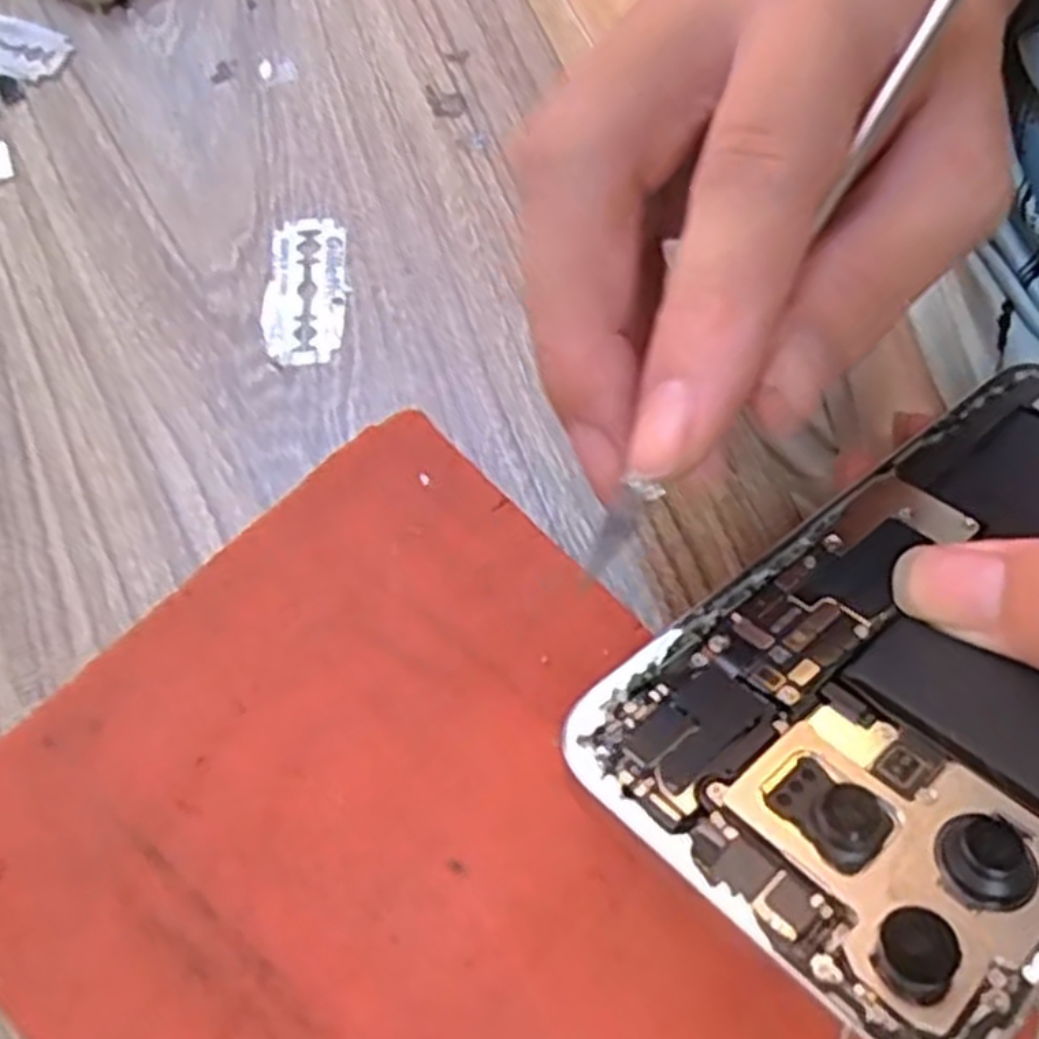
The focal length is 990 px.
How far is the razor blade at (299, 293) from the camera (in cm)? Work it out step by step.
Edges: (316, 218), (296, 367)
Real size ~ 3.8 cm
Apparent size = sqrt((316 - 296)**2 + (367 - 218)**2) = 150 px
Distance = focal length * real size / apparent size = 990 * 3.8 / 150 = 25.1 cm
